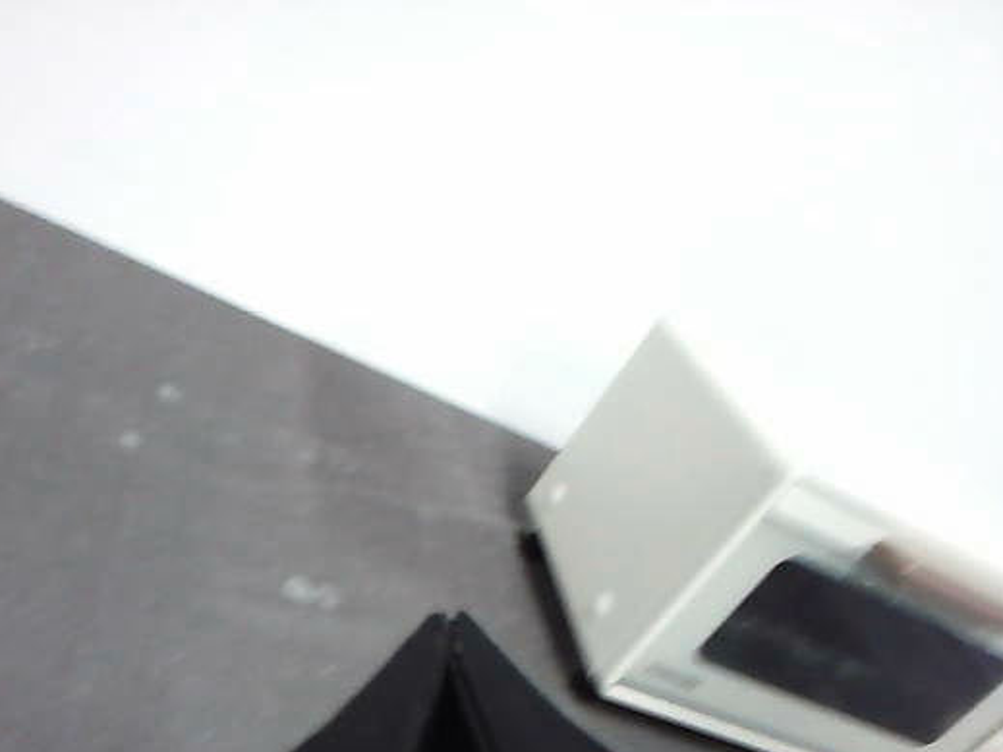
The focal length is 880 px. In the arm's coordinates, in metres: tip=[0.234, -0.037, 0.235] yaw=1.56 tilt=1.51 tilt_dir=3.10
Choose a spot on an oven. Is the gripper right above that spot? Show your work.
Oven: at (779, 619)
Spot straight below the gripper: below the picture
Error right in the picture ≈ 0.276 m
Error up in the picture ≈ 0.331 m
Picture right, in the arm's axes = (cos(yaw), sin(yaw)) = (cos(1.56), sin(1.56)) = (0.011, 1.000)
Picture up, in the arm's axes = (-sin(yaw), cos(yaw)) = (-1.000, 0.011)
Move = error right × picture right + error up × picture up = 0.276 × (0.011, 1.000) + 0.331 × (-1.000, 0.011) = (-0.328, 0.280) m
Target = tip + move = (0.234, -0.037) + (-0.328, 0.280) = (-0.094, 0.243) m
Length of the move = √((-0.328)² + 0.280²) = 0.431 m
Lined up (within 0.02 m)? 0.431 ≥ 0.02, so no
